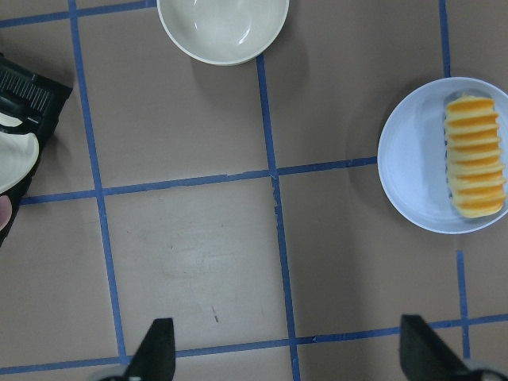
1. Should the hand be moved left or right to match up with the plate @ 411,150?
right
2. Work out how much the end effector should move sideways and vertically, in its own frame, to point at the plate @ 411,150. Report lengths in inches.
7.6in to the right, 2.9in up
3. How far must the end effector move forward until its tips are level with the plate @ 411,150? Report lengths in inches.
13.5in
